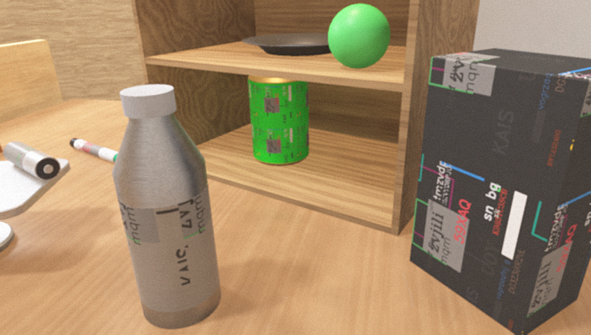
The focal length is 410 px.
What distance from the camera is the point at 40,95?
2.829ft

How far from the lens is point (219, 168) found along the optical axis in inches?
20.01

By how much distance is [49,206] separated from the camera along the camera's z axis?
44.0 centimetres

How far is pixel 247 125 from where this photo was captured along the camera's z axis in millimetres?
670

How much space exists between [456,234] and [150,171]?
0.689ft

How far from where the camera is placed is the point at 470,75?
250mm

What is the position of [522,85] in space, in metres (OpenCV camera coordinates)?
(0.125, -0.045, 0.223)

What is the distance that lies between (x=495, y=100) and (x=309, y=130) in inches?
16.22

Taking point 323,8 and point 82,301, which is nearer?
point 82,301

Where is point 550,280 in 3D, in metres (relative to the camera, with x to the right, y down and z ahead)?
(0.159, 0.071, 0.253)

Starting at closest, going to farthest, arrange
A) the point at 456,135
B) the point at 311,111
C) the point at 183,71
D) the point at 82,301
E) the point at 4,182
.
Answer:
the point at 456,135 < the point at 82,301 < the point at 4,182 < the point at 183,71 < the point at 311,111

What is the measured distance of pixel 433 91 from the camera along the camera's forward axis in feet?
0.906

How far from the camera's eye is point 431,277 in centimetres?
31.9

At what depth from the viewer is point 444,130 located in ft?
0.904

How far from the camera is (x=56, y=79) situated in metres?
0.900

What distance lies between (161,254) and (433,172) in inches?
7.64

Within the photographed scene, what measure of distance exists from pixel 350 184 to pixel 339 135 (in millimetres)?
171

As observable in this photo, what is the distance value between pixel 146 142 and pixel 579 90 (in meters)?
0.229

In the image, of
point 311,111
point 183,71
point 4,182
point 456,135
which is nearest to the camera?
point 456,135

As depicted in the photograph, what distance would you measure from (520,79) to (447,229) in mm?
118

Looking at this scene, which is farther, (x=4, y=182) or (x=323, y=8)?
(x=323, y=8)

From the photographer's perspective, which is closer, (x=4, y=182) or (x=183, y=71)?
(x=4, y=182)

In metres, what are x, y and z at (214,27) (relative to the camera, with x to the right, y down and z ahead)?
(-0.114, -0.196, 0.568)
